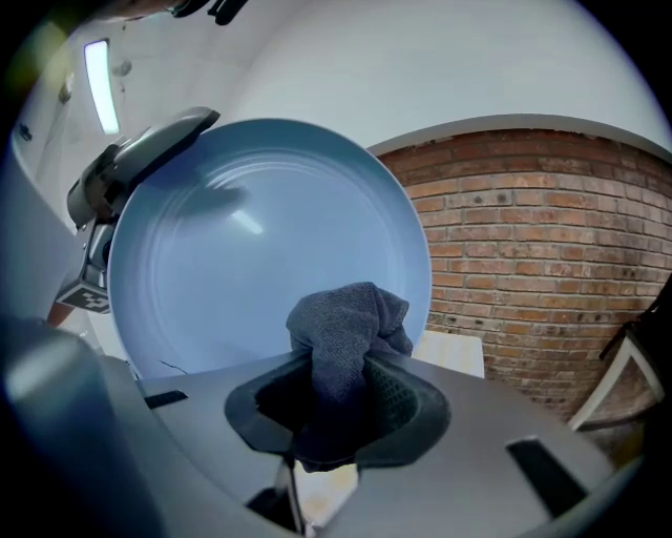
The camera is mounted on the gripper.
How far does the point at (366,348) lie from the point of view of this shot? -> approx. 9.3 cm
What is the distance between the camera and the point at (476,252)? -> approx. 49.0 cm
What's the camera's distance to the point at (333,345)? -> approx. 8.7 cm
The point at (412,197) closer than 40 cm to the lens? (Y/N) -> N
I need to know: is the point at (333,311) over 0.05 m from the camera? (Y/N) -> Y
